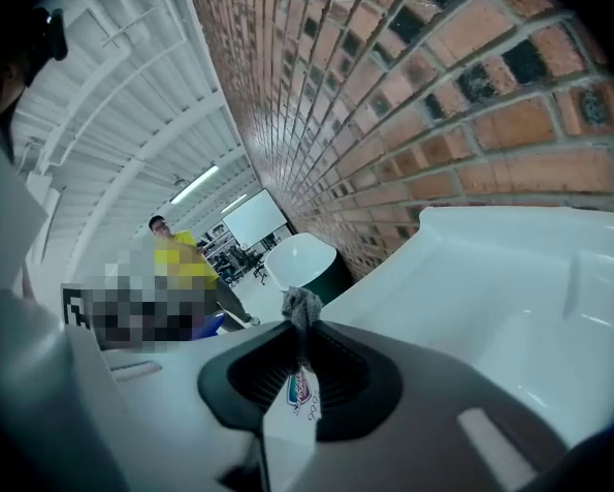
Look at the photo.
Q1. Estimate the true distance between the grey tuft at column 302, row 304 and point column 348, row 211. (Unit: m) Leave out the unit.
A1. 0.60

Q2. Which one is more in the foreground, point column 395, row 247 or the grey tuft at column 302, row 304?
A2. grey tuft at column 302, row 304

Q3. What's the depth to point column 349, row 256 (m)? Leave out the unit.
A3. 1.06

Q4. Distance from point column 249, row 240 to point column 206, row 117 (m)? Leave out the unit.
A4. 2.46

